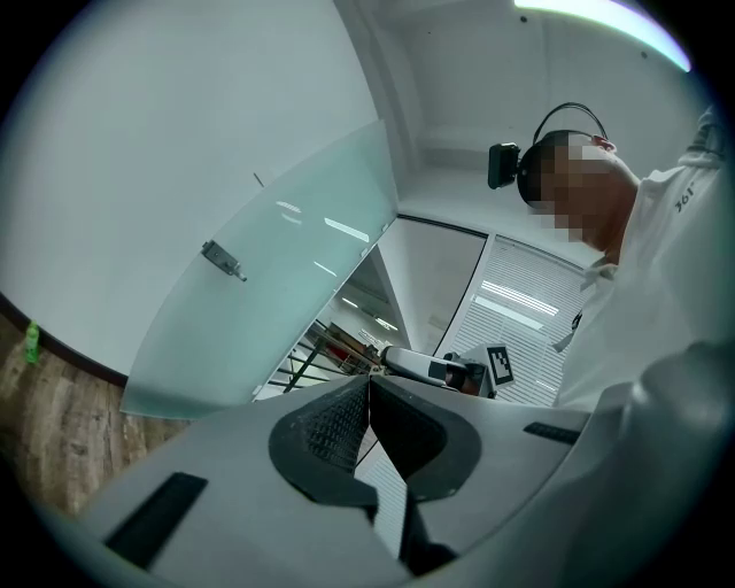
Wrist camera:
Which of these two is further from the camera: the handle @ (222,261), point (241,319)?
point (241,319)
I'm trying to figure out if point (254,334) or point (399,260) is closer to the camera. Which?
point (254,334)
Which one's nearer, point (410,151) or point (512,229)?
point (512,229)
